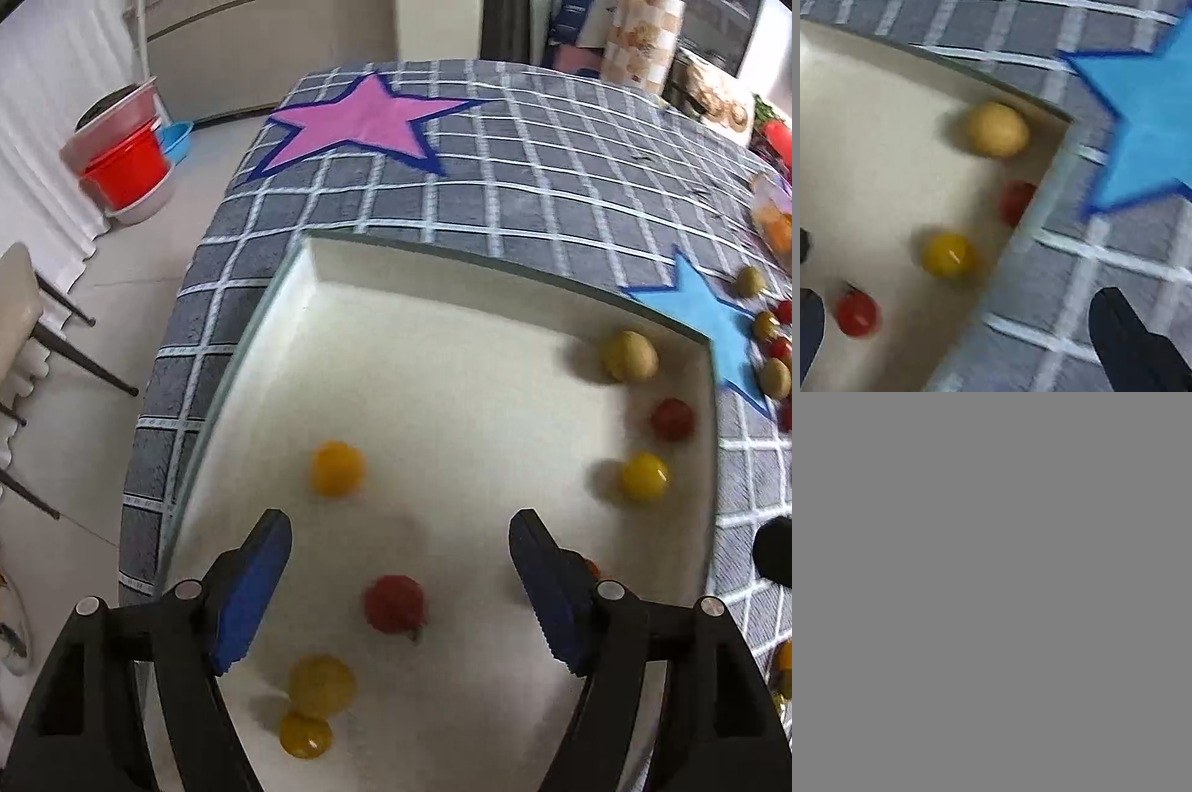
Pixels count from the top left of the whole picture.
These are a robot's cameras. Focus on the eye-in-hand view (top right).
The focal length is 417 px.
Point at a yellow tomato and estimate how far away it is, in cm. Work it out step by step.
Position in the image: (949, 256)
Endpoints: (921, 256), (976, 256)
Apparent size = 976 - 921 = 55 px
Real size ≈ 2.5 cm
Depth = focal length × real size / apparent size = 417 × 2.5 / 55 = 19.0 cm
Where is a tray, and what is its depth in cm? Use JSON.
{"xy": [844, 104], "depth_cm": 24.1}
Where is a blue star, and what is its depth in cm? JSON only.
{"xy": [1175, 117], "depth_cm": 17.4}
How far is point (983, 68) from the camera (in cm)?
21.5
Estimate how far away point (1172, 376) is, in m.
0.069
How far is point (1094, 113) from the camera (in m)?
0.189
